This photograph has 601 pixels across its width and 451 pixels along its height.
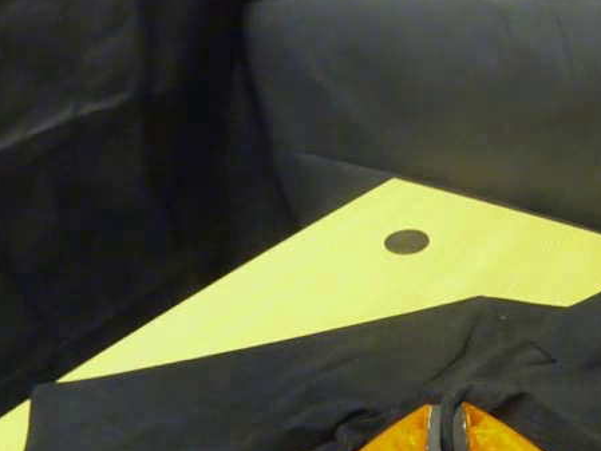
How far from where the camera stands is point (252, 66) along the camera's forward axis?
0.94m

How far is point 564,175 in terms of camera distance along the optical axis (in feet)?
1.69

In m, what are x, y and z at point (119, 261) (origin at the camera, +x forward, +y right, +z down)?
(0.855, -0.380, 0.072)

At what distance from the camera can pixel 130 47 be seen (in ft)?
2.41

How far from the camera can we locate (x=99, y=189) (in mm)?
795

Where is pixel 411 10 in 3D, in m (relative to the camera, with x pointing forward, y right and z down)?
(0.593, 0.143, -0.381)

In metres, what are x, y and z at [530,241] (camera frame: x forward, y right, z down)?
(0.485, 0.279, 0.019)

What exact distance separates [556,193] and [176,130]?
0.72 metres

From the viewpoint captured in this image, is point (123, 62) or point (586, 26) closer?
point (586, 26)

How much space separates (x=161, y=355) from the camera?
0.43m

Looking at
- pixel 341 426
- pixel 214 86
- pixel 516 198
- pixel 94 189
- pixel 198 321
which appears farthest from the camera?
pixel 214 86

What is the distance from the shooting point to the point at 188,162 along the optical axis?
3.030 feet

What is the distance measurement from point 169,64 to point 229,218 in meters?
0.42

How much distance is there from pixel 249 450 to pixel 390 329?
18.1cm

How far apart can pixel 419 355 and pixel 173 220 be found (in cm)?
70.4

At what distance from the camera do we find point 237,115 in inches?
38.36

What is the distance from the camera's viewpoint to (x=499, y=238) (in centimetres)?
50.4

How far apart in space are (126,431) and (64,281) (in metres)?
0.55

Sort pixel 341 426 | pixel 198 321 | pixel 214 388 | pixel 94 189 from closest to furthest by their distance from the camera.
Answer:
pixel 341 426
pixel 214 388
pixel 198 321
pixel 94 189

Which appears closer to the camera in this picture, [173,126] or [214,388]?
[214,388]

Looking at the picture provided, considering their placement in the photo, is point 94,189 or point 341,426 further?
point 94,189

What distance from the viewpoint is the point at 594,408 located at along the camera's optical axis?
0.25 m

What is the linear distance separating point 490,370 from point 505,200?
0.38 metres
